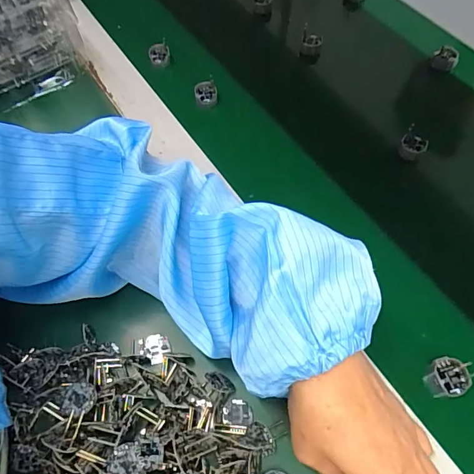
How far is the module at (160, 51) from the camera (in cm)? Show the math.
Edges: (154, 43), (165, 67)
Physical span ≈ 3.4 cm
Span in pixels = √((165 - 154)² + (67 - 43)²) = 26 px
Focal length ≈ 420 px
Distance = focal length × physical span / span in pixels = 420 × 3.4 / 26 = 54.9 cm
